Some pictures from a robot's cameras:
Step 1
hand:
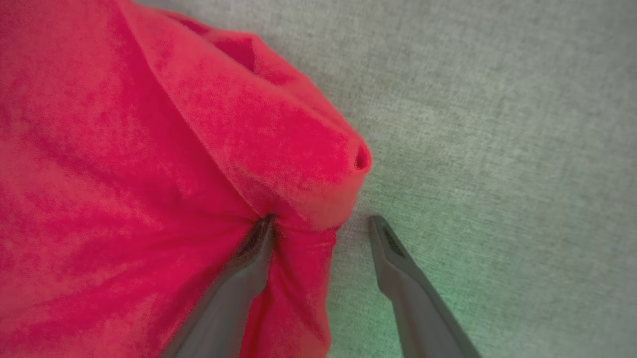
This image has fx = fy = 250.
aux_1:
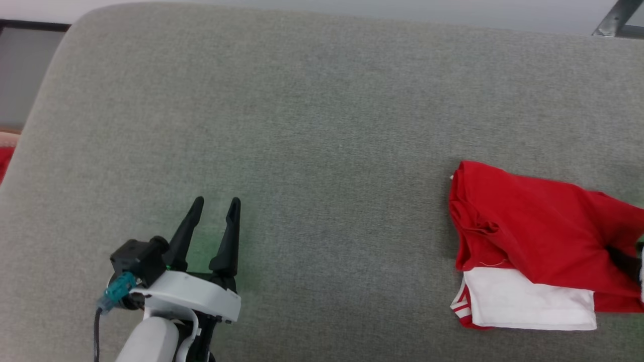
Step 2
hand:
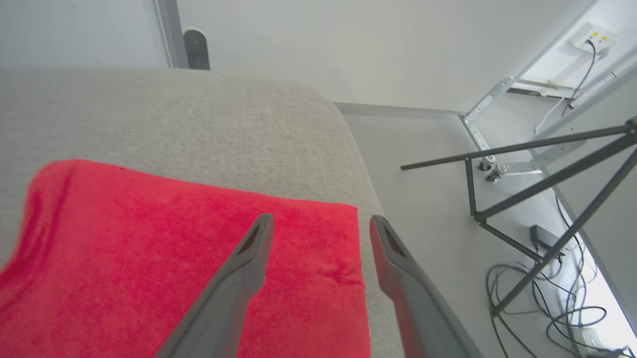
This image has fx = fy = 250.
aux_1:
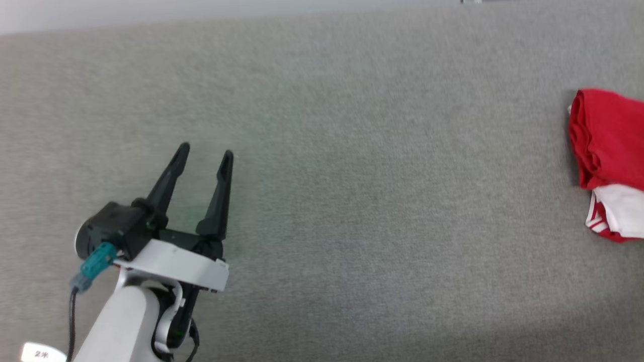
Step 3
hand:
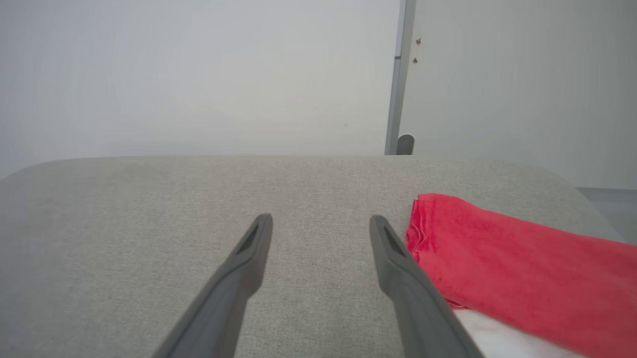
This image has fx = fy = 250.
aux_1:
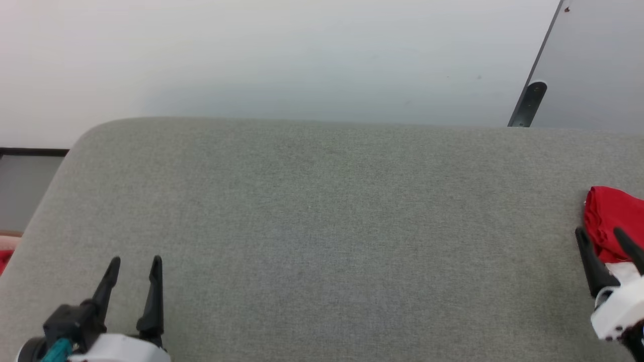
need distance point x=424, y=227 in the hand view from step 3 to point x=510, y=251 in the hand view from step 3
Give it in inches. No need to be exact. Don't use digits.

three inches

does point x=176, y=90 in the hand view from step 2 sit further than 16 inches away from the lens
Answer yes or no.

no

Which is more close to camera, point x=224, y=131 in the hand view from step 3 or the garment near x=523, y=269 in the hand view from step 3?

the garment near x=523, y=269 in the hand view from step 3

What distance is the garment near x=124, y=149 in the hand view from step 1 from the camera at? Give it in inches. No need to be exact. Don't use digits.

four inches

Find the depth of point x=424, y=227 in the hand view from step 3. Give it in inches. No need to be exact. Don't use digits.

nine inches

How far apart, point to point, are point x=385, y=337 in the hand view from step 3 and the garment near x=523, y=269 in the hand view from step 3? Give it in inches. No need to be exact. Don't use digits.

five inches

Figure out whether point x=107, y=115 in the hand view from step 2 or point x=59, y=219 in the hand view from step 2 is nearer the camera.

point x=59, y=219 in the hand view from step 2

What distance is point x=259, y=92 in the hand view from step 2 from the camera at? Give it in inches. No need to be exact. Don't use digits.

thirteen inches

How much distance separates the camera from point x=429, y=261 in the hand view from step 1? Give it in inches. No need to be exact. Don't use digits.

four inches

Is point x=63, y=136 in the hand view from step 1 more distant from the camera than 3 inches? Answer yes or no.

yes

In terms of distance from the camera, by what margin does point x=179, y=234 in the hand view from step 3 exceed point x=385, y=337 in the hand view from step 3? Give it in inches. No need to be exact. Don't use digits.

four inches

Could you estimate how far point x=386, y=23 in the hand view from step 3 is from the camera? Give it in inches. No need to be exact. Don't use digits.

eighteen inches

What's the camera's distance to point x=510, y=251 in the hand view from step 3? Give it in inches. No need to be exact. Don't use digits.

eight inches

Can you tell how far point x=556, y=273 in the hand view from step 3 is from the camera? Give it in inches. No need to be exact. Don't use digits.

eight inches

